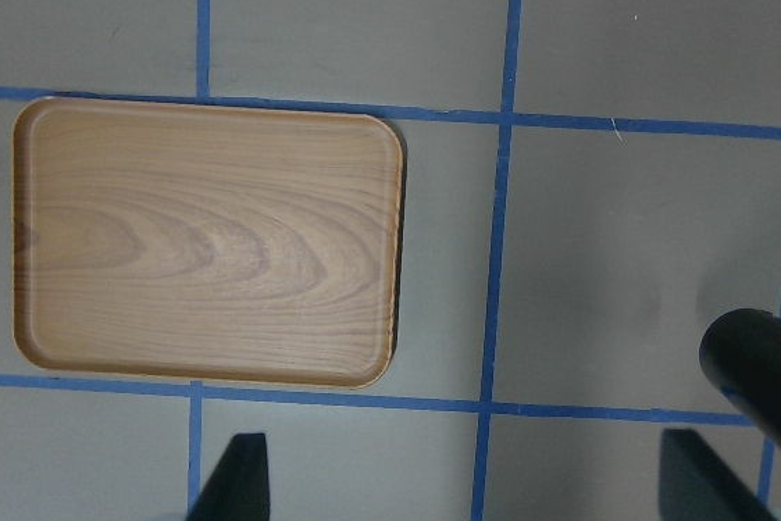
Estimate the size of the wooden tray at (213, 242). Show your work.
Real size ≈ 31.3 cm
Opposite edges: (14, 230), (396, 253)
Size in pixels = √((396 - 14)² + (253 - 230)²) = 383 px
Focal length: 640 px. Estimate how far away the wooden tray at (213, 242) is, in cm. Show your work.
Depth = focal length × real size / size in pixels = 640 × 31.3 / 383 = 52.3 cm
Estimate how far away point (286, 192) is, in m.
0.523
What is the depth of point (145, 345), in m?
0.537
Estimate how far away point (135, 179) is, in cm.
52.2
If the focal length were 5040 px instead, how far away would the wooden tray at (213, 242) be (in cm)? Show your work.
Depth = focal length × real size / size in pixels = 5040 × 31.3 / 383 = 411.9 cm
